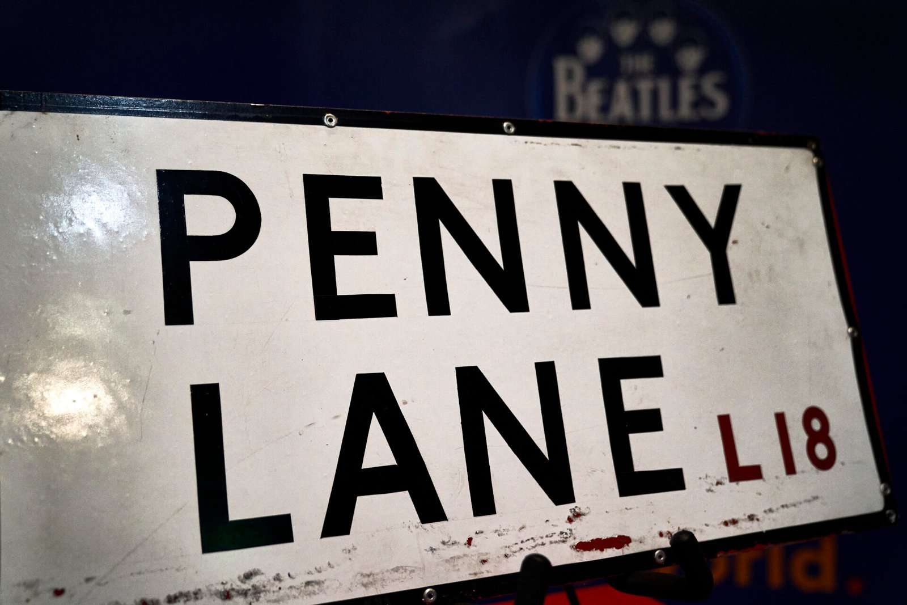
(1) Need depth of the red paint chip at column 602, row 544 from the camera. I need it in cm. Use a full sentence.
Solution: From where the picture was taken, the red paint chip at column 602, row 544 is about 58.5 centimeters away.
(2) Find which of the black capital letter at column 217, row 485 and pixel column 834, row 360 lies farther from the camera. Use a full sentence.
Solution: Of the black capital letter at column 217, row 485 and pixel column 834, row 360, the one sitting further away is pixel column 834, row 360.
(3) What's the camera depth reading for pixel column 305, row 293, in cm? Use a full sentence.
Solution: Pixel column 305, row 293 is at a depth of 56.5 centimeters.
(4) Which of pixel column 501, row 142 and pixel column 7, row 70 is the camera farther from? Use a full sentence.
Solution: Checking pixel column 501, row 142 against pixel column 7, row 70, the farther from the camera turns out to be pixel column 7, row 70.
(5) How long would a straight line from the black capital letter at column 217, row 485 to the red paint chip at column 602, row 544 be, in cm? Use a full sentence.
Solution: The estimated distance from the red paint chip at column 602, row 544 to the black capital letter at column 217, row 485 is 24.2 centimeters.
